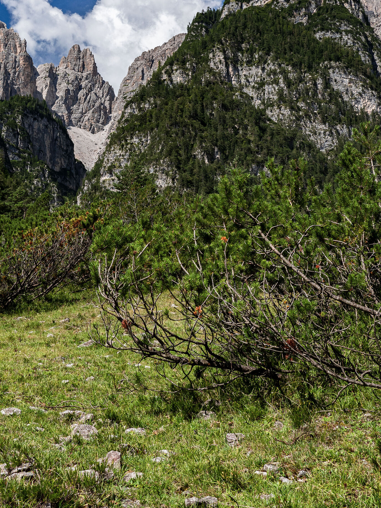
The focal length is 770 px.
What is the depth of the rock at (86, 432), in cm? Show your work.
Edge pixels: (71, 428), (97, 434)
Actual size ≈ 19.4 cm
Apparent size = √((97 - 71)² + (434 - 428)²) = 27 px
Distance from the camera = focal length × actual size / apparent size = 770 × 19.4 / 27 = 553.3 cm
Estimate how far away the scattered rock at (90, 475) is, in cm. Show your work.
Edge pixels: (78, 472), (99, 475)
Actual size ≈ 12.7 cm
Apparent size = √((99 - 78)² + (475 - 472)²) = 21 px
Distance from the camera = focal length × actual size / apparent size = 770 × 12.7 / 21 = 465.7 cm
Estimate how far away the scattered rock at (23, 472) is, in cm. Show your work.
Edge pixels: (8, 478), (35, 473)
Actual size ≈ 16.5 cm
Apparent size = √((35 - 8)² + (478 - 473)²) = 27 px
Distance from the camera = focal length × actual size / apparent size = 770 × 16.5 / 27 = 470.6 cm
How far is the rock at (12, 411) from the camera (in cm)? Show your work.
Edge pixels: (0, 412), (21, 410)
Actual size ≈ 16.8 cm
Apparent size = √((21 - 0)² + (412 - 410)²) = 21 px
Distance from the camera = focal length × actual size / apparent size = 770 × 16.8 / 21 = 616.0 cm
